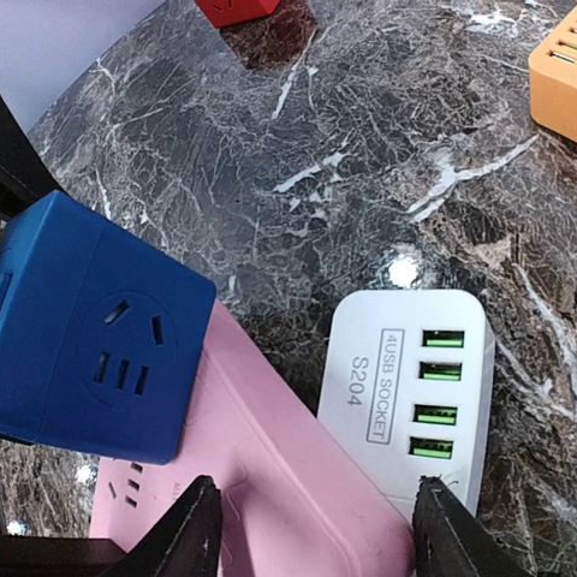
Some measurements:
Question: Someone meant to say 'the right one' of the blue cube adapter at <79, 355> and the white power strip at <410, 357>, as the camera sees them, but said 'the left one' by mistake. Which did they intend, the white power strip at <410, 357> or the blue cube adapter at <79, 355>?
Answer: The white power strip

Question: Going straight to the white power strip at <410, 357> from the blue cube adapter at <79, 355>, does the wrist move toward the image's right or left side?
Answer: Right

